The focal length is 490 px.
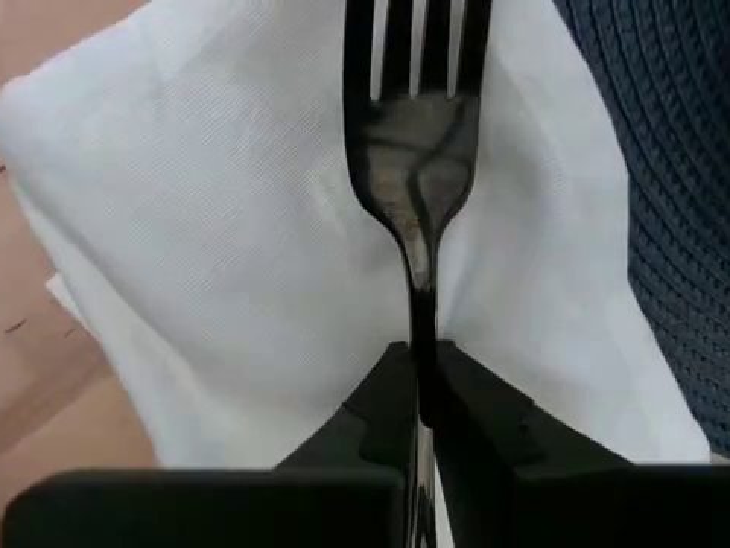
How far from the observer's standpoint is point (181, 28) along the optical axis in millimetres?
113

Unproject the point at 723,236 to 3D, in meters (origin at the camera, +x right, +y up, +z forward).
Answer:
(0.105, 0.011, 0.140)

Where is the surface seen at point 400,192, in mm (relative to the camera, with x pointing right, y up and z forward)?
(8, 18, 110)

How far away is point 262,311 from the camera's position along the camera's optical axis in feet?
0.42

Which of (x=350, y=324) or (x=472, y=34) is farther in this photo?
(x=350, y=324)

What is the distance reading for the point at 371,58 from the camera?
107mm

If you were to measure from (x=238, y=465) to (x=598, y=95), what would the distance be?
140mm

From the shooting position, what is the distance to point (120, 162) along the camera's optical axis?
4.62 inches

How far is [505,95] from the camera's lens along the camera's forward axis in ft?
0.40

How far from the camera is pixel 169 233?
123mm

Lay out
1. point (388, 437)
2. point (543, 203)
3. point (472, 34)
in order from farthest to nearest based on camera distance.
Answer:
1. point (543, 203)
2. point (472, 34)
3. point (388, 437)

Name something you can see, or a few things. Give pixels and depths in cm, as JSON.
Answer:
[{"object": "white napkin", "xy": [221, 229], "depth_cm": 12.4}, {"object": "metal fork", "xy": [417, 139], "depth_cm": 10.9}]

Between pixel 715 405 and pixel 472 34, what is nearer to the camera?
pixel 472 34

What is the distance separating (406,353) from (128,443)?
0.342 ft

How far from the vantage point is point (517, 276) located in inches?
5.22

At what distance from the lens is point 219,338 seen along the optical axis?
5.11 inches

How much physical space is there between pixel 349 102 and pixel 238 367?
0.07 metres

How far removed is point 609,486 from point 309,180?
101mm
